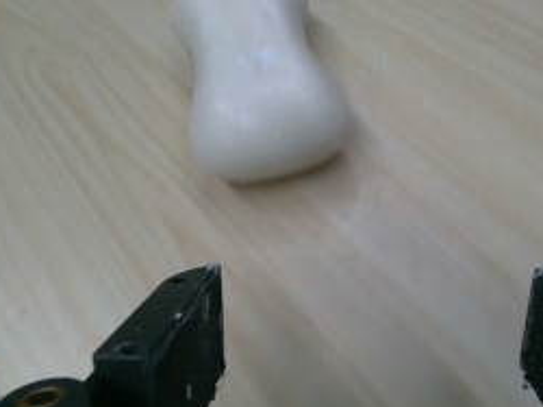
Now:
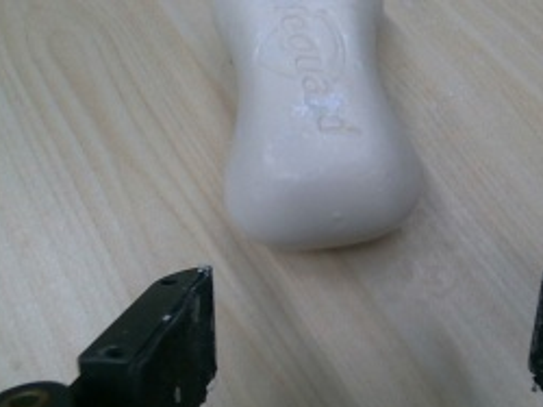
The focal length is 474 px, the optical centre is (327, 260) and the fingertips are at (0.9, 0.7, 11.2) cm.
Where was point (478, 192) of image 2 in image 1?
[409, 131]
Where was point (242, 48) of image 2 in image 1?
[194, 35]
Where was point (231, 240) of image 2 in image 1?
[201, 192]
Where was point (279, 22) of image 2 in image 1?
[221, 10]
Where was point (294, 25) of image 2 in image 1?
[233, 10]
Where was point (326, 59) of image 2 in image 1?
[260, 28]
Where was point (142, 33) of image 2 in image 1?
[118, 55]
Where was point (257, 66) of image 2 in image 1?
[206, 42]
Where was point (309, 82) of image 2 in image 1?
[248, 44]
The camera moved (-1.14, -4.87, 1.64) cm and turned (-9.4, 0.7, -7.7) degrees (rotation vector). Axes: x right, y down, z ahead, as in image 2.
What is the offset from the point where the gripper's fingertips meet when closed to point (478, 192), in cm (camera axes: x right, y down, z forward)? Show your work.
Match in image 1: (409, 131)
Lens distortion: small
Without the rotation = (409, 131) rotated by (9.4, -0.7, 7.7) degrees = (431, 56)
Disparity in y = 56 - 192 = -136 px
Pixels from centre = 56 - 260 = -204 px
Depth = (focal length * move down - pixels from centre * move ahead) / disparity = (474 * (-4.87) - (-204) * 1.64) / (-136) = (-2308.38 - (-334.56)) / (-136) = -1973.82 / (-136) = 14.5 cm
Right of the camera = (x - centre x) * depth / focal length = (478 - 327) * 14.5 / 474 = 4.6 cm
Down from the camera = (y - centre y) * depth / focal length = (192 - 260) * 14.5 / 474 = -2.1 cm
From the fingertips = (right, down, depth) - fingertips = (4.6, -2.1, 14.5) - (0.9, 0.7, 11.2) = (3.7, -2.8, 3.3) cm
If I closed now, would that point be between the fingertips? no
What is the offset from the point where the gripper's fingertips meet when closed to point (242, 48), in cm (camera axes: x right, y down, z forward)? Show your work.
Match in image 1: (194, 35)
Lens distortion: small
Without the rotation = (194, 35) rotated by (9.4, -0.7, 7.7) degrees = (214, -89)
Disparity in y = -89 - 48 = -137 px
Pixels from centre = -89 - 260 = -349 px
Depth = (focal length * move down - pixels from centre * move ahead) / disparity = (474 * (-4.87) - (-349) * 1.64) / (-137) = (-2308.38 - (-572.36)) / (-137) = -1736.02 / (-137) = 12.7 cm
Right of the camera = (x - centre x) * depth / focal length = (242 - 327) * 12.7 / 474 = -2.3 cm
Down from the camera = (y - centre y) * depth / focal length = (48 - 260) * 12.7 / 474 = -5.7 cm
From the fingertips = (right, down, depth) - fingertips = (-2.3, -5.7, 12.7) - (0.9, 0.7, 11.2) = (-3.2, -6.4, 1.5) cm
If I closed now, would that point be between the fingertips? no
